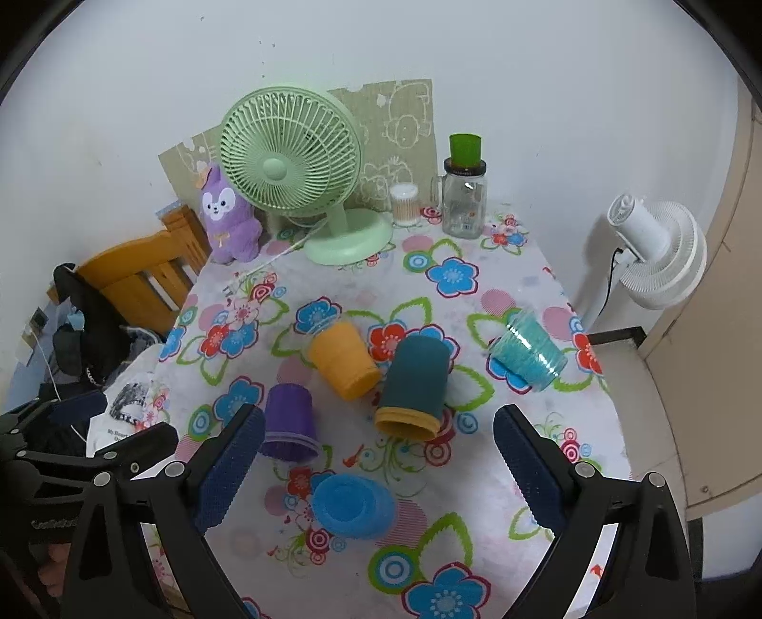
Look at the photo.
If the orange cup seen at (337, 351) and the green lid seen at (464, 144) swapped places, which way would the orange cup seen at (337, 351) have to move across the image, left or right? right
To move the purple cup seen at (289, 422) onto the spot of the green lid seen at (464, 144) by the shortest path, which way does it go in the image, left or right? right
